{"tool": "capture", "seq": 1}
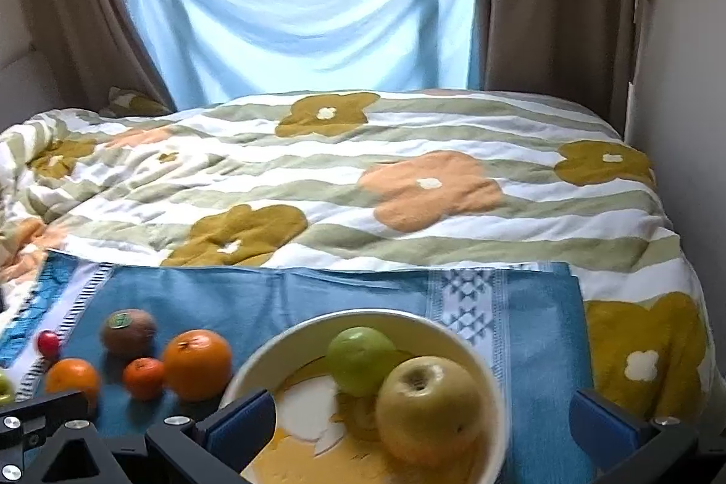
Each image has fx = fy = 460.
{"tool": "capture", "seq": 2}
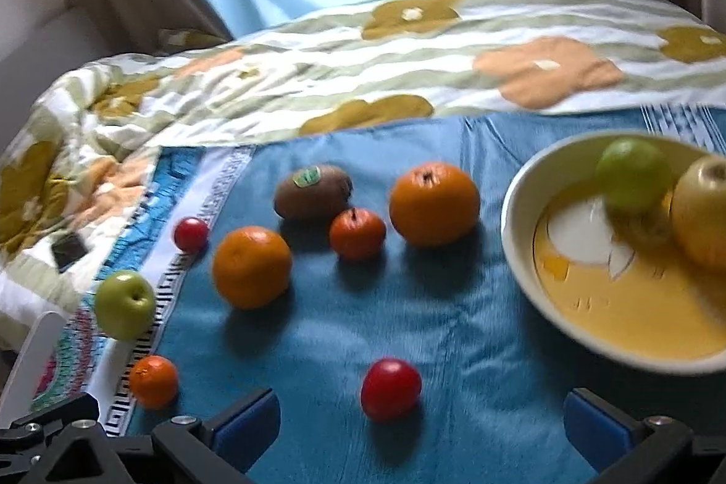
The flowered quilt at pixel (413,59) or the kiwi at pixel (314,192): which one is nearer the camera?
The kiwi.
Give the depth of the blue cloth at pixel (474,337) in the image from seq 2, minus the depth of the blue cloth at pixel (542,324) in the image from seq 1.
-12.5cm.
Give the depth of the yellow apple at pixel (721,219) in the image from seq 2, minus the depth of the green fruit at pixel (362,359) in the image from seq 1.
-9.6cm.
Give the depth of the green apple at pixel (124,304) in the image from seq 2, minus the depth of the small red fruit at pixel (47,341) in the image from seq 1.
-7.7cm.
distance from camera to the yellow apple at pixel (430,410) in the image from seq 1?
27.6cm.
